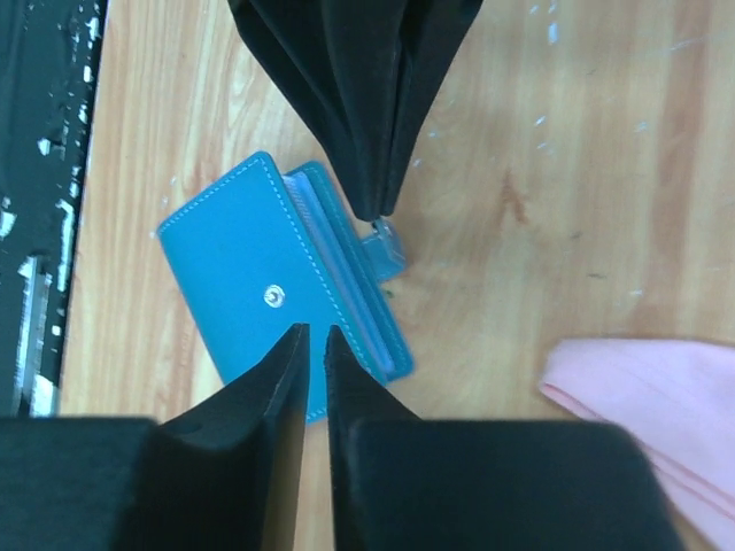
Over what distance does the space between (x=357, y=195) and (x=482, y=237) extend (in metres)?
0.077

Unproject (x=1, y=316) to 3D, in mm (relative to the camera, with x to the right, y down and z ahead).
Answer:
(-187, 21, 239)

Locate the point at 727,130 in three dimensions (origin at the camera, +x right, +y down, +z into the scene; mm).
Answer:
(146, -59, 209)

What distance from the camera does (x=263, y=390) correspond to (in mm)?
93

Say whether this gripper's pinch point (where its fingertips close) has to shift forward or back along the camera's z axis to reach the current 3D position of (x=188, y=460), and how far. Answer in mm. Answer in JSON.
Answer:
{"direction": "back", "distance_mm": 107}

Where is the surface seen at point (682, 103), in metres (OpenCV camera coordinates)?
(0.129, -0.071, 0.211)

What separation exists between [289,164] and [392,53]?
0.383ft

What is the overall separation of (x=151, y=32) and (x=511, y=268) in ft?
0.668

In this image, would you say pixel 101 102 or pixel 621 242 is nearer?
pixel 621 242

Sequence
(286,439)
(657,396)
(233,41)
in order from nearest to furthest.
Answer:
(286,439), (657,396), (233,41)

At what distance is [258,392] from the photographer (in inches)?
3.62

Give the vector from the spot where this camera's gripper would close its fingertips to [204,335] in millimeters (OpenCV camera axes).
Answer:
(-55, 8, 63)

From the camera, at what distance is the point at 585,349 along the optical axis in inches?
7.92

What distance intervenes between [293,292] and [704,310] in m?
0.167

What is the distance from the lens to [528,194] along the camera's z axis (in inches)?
8.50

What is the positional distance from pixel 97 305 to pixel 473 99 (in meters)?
0.202

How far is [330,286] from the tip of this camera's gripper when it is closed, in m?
0.042

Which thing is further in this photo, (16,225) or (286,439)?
(16,225)

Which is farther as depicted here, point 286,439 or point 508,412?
point 508,412

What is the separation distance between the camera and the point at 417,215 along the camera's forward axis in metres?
0.220

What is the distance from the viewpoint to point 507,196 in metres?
0.217

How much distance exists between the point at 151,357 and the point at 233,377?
5.2 cm

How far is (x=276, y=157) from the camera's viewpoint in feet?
0.741

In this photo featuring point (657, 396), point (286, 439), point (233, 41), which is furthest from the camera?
point (233, 41)

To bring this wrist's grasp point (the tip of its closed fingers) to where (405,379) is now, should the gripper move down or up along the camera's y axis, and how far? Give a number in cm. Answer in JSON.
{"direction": "down", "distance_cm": 2.7}

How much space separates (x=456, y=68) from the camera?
21.9 centimetres

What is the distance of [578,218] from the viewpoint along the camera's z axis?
0.702 feet
